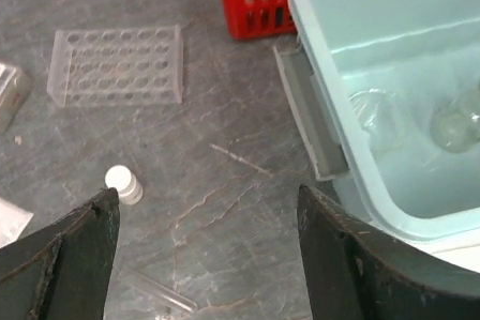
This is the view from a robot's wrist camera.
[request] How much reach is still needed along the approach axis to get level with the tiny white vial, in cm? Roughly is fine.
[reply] Around 13cm to go.
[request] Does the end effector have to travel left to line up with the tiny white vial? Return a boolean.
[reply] True
